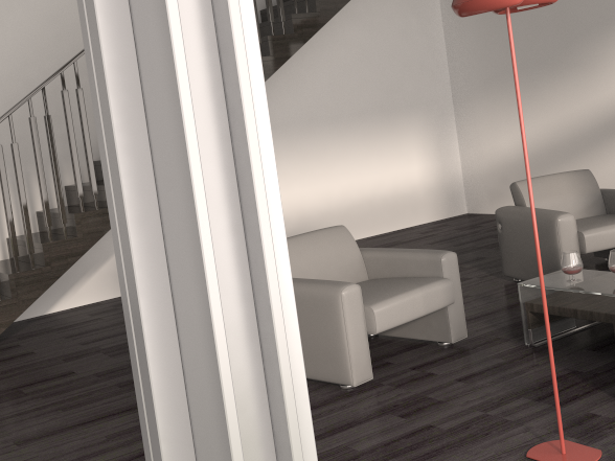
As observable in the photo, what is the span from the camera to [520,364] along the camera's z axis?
478cm

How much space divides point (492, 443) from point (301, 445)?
2.47 meters

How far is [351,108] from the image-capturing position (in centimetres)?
972

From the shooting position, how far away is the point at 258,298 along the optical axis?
4.71 ft

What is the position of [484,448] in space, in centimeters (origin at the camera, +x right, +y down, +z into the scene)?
(71, 87, 376)

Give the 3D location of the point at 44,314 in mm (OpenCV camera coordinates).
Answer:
(-2247, 707, 8086)

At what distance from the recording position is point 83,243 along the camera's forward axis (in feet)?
23.7

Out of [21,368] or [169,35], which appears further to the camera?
[21,368]

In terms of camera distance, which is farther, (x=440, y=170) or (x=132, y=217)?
(x=440, y=170)

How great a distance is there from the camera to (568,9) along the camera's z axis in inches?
347

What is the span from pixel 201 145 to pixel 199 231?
137 millimetres

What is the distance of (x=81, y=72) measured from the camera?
26.8 ft

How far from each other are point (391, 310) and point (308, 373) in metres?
0.56

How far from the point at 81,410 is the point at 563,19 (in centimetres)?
611

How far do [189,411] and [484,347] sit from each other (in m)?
3.88

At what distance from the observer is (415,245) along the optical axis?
8.94m

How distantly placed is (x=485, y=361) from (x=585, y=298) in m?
0.62

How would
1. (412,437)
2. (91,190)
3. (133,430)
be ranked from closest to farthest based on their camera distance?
(412,437), (133,430), (91,190)

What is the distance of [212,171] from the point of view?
4.59 feet

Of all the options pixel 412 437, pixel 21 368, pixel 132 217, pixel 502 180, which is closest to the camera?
pixel 132 217

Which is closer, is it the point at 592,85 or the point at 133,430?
the point at 133,430

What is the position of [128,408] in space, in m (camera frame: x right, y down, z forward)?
(-0.95, 0.93, 5.03)

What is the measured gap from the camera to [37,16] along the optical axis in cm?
793
